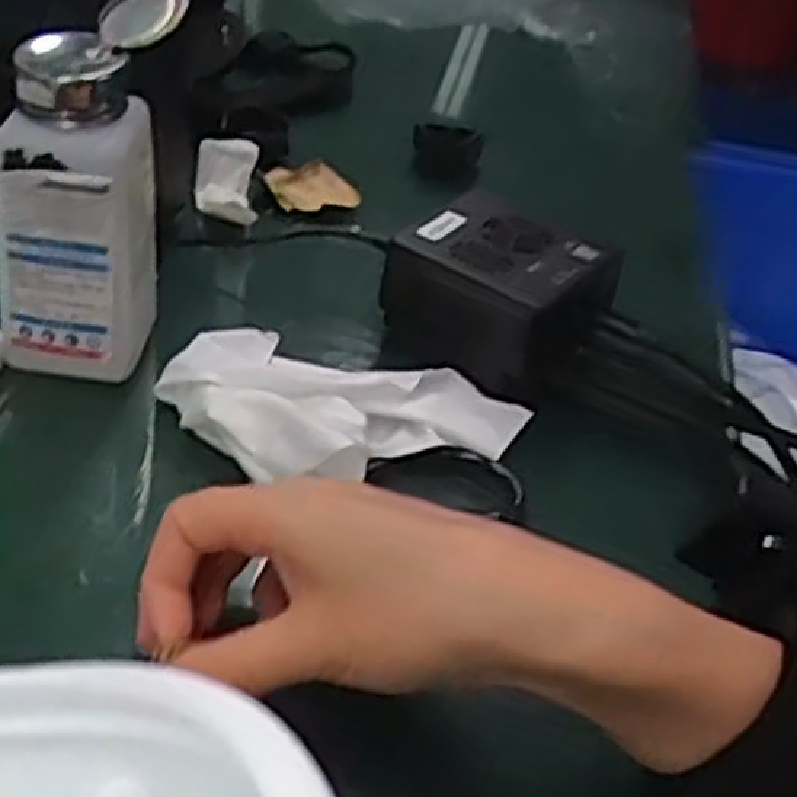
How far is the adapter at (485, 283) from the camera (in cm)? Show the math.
Edges: (388, 242), (587, 331)
Physical size ≈ 9.3 cm
Size in the image = √((587 - 388)² + (331 - 242)²) = 218 px
Focal length ≈ 1130 px
Distance from the camera = focal length · physical size / size in the image = 1130 · 9.3 / 218 = 48.2 cm
